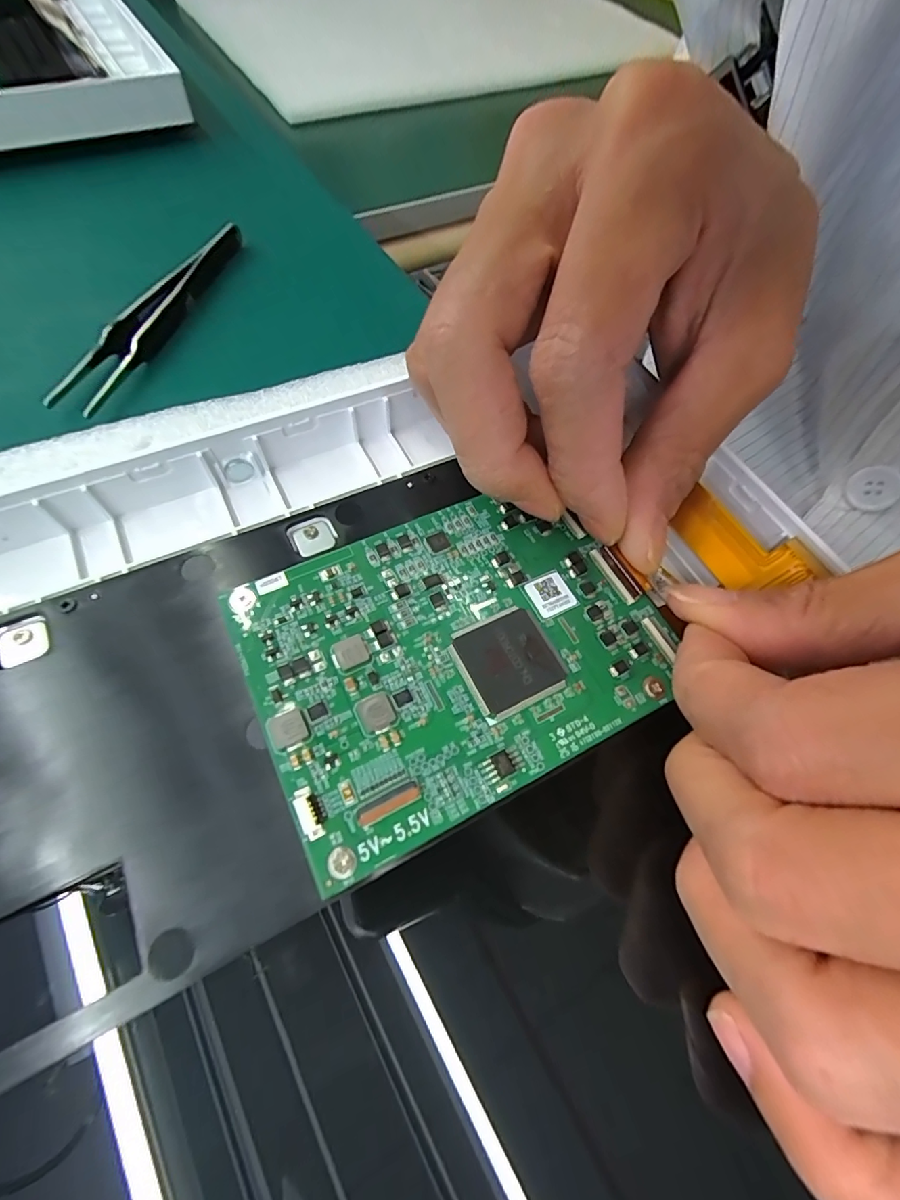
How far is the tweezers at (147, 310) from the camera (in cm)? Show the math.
Opposite edges: (49, 408), (240, 230)
Actual size parallel to the image plane ≈ 9.9 cm
Apparent size = √((240 - 49)² + (408 - 230)²) = 261 px
Focal length ≈ 490 px
Distance from the camera = focal length × actual size / apparent size = 490 × 9.9 / 261 = 18.6 cm
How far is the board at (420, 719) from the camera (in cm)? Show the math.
Opposite edges: (271, 757), (650, 599)
Actual size parallel to the image plane ≈ 9.6 cm
Apparent size = √((650 - 271)² + (757 - 599)²) = 411 px
Distance from the camera = focal length × actual size / apparent size = 490 × 9.6 / 411 = 11.4 cm
